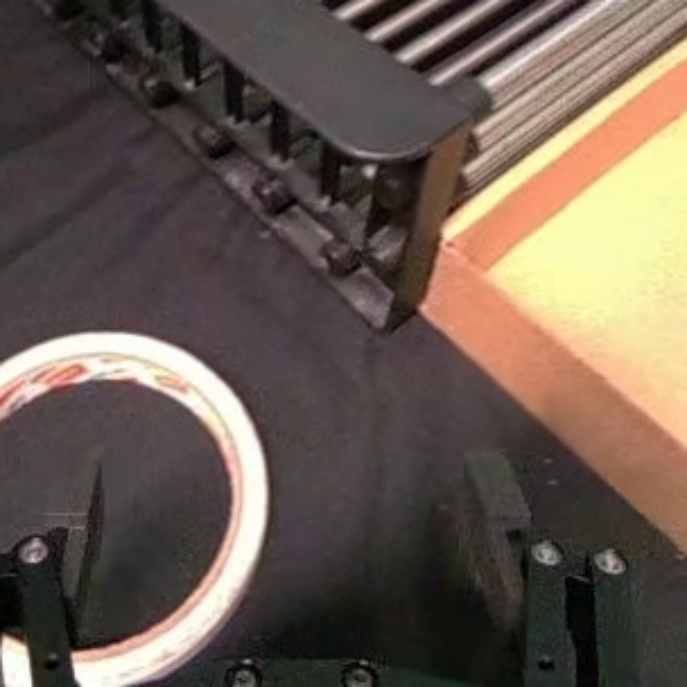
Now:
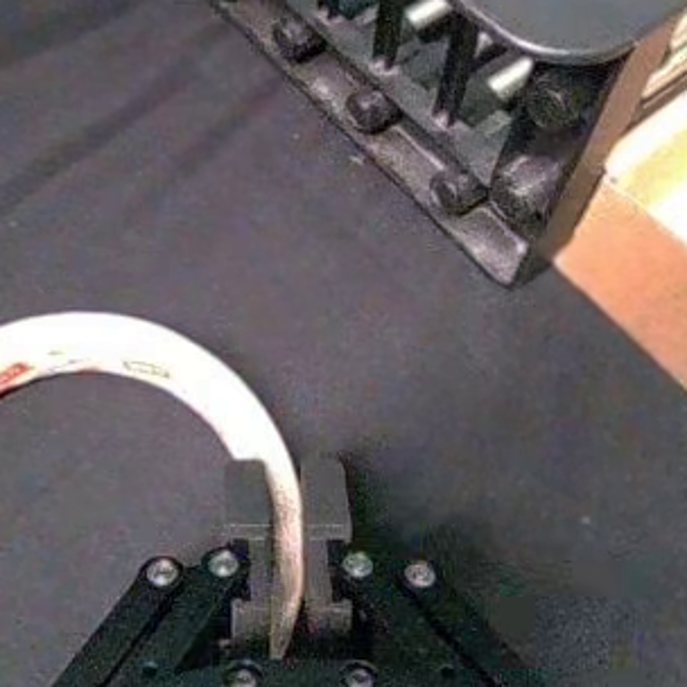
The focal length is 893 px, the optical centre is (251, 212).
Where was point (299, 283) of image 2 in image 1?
[218, 336]
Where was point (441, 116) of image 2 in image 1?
[325, 198]
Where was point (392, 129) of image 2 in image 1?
[291, 209]
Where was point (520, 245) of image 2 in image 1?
[390, 297]
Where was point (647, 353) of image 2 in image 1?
[491, 377]
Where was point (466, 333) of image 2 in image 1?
[351, 369]
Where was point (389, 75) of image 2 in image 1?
[285, 167]
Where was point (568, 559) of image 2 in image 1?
[430, 538]
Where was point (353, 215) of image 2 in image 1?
[261, 280]
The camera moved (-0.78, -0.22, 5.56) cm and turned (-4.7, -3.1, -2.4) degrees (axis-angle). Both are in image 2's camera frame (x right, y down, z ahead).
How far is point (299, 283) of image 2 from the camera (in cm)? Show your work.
Match in image 1: (218, 336)
Lens distortion: small
Without the rotation = (218, 336) rotated by (4.7, 3.1, 2.4) degrees = (263, 261)
Shift in x = 263 - 299 = -36 px
Pixels from centre = 263 - 251 = 12 px
Depth = (focal length * move right - pixels from centre * move ahead) / shift = (893 * (-0.78) - 12 * 5.56) / (-36) = (-696.54 - 66.72) / (-36) = -763.26 / (-36) = 21.2 cm
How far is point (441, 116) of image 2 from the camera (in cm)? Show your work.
Match in image 1: (325, 198)
Lens distortion: small
Without the rotation = (325, 198) rotated by (4.7, 3.1, 2.4) degrees = (376, 128)
Shift in x = 376 - 441 = -65 px
Pixels from centre = 376 - 251 = 125 px
Depth = (focal length * move right - pixels from centre * move ahead) / shift = (893 * (-0.78) - 125 * 5.56) / (-65) = (-696.54 - 695) / (-65) = -1391.54 / (-65) = 21.4 cm
